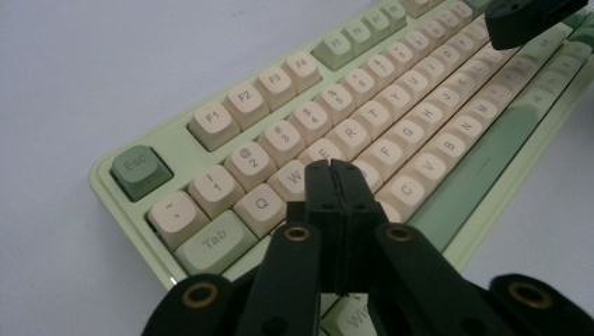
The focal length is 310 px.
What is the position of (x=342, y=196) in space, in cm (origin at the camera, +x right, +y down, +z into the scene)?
(1.2, 0.8, 8.3)

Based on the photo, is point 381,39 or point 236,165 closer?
point 236,165

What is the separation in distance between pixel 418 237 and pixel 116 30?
0.25 m

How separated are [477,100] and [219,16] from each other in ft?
0.65

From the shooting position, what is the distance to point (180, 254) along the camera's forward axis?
0.11m

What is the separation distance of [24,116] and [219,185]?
14.3cm

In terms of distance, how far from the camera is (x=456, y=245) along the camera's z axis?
5.16 inches

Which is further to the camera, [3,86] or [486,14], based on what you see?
[3,86]

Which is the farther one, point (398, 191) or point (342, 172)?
point (398, 191)

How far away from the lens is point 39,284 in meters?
0.13

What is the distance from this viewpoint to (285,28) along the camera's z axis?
0.786 ft

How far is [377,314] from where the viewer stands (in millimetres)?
71

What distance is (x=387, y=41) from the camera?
19.3cm

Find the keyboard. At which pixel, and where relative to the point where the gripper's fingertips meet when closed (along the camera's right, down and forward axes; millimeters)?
[391, 105], offset (41, -41, 48)

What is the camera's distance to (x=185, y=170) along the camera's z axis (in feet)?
0.44

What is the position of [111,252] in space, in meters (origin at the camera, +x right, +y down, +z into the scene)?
(-0.087, 0.039, 0.141)

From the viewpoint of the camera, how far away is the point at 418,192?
13.6 cm

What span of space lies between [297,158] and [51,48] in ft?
0.66
